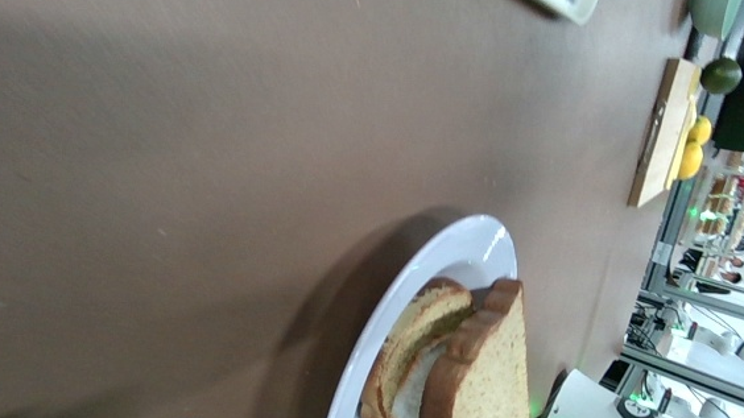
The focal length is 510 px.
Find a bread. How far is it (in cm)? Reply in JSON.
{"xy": [475, 392], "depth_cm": 28.4}
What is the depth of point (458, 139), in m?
0.319
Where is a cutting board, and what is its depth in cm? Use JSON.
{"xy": [660, 161], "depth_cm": 90.6}
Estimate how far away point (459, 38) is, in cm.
28.6
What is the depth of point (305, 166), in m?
0.218
